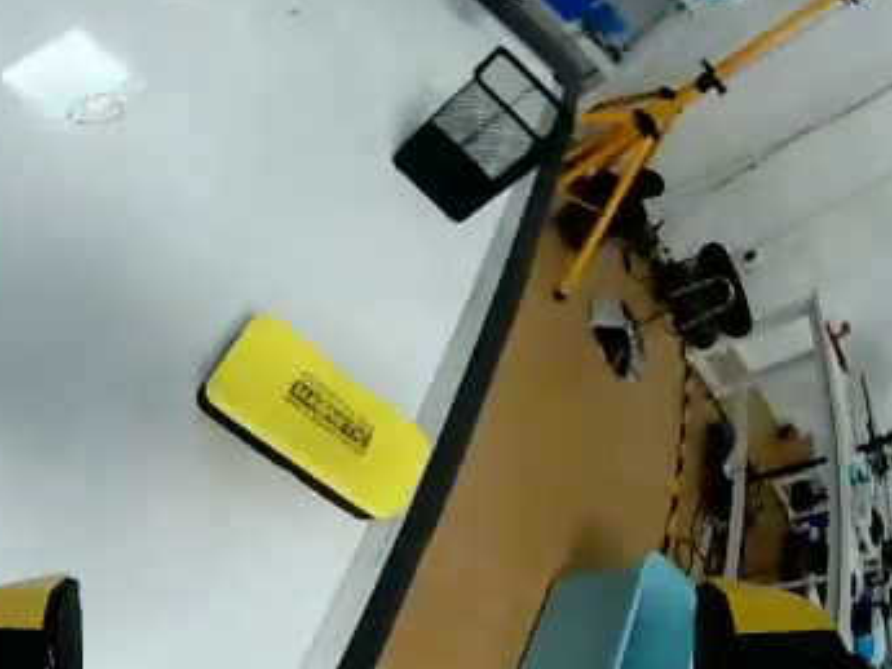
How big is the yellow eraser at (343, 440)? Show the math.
Real span ≈ 10.7 cm
Edges: (228, 354), (412, 492)
Apparent span = √((412 - 228)² + (492 - 354)²) = 230 px
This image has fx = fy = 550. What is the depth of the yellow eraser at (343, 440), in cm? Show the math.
Depth = focal length × real span / apparent span = 550 × 10.7 / 230 = 25.6 cm
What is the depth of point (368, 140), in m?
0.369
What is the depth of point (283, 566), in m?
0.236
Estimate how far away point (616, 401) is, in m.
1.862
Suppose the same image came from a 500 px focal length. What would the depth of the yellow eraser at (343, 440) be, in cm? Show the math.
Depth = focal length × real span / apparent span = 500 × 10.7 / 230 = 23.3 cm
